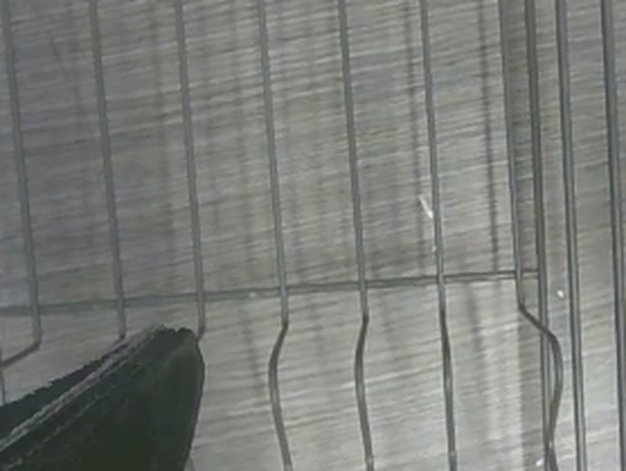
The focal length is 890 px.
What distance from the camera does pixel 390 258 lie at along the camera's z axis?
362mm

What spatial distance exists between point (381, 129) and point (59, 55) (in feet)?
0.416

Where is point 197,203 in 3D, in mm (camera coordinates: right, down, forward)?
(-44, -12, 364)

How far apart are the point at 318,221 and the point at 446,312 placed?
0.210 feet

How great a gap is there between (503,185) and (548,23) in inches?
2.72

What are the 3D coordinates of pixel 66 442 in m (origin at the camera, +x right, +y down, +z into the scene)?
(-0.027, 0.023, 0.105)

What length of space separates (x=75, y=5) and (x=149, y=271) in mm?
106

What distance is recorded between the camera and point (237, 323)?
1.204ft

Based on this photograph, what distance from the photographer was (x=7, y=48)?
1.186 feet

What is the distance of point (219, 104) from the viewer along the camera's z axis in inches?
14.22

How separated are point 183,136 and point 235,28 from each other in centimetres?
4.7

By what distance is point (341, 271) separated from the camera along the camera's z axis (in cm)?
36.4

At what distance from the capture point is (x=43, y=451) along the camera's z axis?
0.100 meters

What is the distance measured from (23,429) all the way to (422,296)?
27.0 cm

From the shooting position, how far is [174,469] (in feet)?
0.469

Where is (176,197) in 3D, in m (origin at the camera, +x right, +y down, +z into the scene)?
(-0.052, -0.015, 0.365)

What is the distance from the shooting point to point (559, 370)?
0.359 m

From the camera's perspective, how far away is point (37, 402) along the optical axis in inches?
4.44
